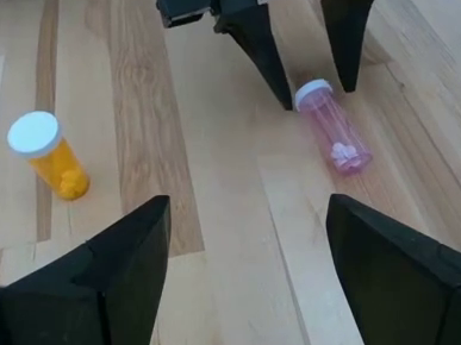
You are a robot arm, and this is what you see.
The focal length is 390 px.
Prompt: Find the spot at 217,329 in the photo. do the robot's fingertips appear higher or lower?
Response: higher

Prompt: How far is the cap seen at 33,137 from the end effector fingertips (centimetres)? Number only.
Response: 13.9

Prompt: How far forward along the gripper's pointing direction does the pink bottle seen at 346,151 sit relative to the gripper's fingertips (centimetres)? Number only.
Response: 13.7

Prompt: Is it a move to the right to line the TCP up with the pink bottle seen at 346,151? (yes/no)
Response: yes

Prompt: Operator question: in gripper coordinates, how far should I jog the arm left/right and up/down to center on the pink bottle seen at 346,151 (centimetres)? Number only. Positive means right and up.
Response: 7.3, -3.6

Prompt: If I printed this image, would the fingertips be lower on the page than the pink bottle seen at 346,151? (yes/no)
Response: yes

